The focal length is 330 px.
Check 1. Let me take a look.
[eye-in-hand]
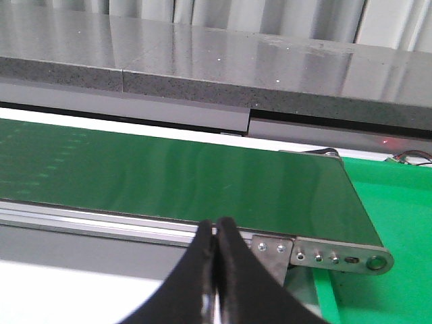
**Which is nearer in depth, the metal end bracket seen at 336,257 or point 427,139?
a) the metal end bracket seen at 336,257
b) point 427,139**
a) the metal end bracket seen at 336,257

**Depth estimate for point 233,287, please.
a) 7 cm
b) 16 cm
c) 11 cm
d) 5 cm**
a) 7 cm

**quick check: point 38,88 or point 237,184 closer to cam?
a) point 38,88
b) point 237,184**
b) point 237,184

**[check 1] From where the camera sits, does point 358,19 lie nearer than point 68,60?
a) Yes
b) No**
b) No

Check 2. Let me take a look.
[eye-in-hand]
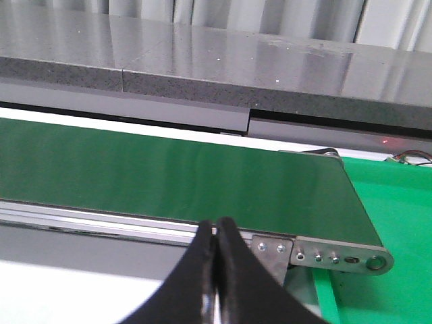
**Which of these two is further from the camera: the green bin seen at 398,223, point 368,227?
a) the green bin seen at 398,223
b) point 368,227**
a) the green bin seen at 398,223

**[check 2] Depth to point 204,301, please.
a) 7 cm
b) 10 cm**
a) 7 cm

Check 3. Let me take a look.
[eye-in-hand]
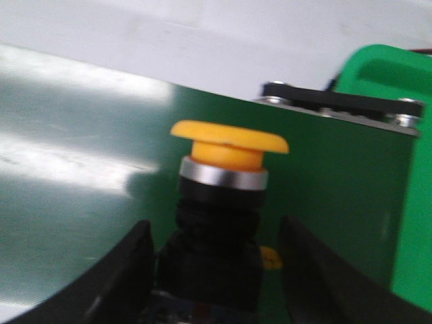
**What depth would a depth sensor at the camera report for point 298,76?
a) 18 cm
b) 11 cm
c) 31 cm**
c) 31 cm

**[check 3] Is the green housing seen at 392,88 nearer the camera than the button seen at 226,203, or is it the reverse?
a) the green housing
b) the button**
b) the button

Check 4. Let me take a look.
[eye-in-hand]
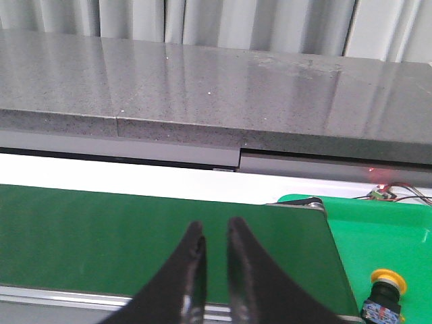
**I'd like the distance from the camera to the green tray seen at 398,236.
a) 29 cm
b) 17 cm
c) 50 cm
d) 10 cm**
c) 50 cm

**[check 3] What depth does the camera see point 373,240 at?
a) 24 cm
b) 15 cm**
a) 24 cm

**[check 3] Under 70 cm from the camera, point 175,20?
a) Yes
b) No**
a) Yes

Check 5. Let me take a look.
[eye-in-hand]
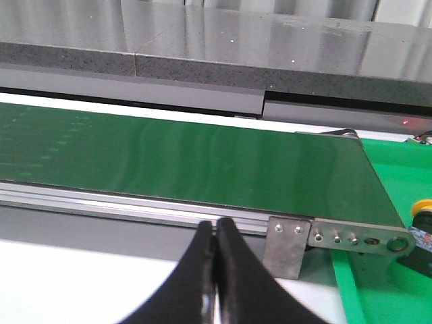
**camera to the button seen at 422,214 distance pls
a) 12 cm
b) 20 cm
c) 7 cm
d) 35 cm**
d) 35 cm

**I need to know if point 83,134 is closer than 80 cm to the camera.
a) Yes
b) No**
a) Yes

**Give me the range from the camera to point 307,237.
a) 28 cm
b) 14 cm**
a) 28 cm

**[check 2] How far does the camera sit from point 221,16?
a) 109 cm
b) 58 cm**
a) 109 cm

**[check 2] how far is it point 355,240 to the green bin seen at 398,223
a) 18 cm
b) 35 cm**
a) 18 cm

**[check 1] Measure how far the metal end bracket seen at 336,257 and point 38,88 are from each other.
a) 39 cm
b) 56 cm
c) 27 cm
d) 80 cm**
b) 56 cm

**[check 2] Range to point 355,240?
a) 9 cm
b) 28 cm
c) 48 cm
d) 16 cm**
b) 28 cm

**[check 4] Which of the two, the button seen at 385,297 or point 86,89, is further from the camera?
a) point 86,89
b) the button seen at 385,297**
a) point 86,89

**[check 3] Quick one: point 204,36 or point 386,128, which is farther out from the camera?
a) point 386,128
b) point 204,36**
b) point 204,36

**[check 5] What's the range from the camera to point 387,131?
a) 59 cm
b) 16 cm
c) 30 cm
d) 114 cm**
a) 59 cm

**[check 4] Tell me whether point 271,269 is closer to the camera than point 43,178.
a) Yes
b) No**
a) Yes

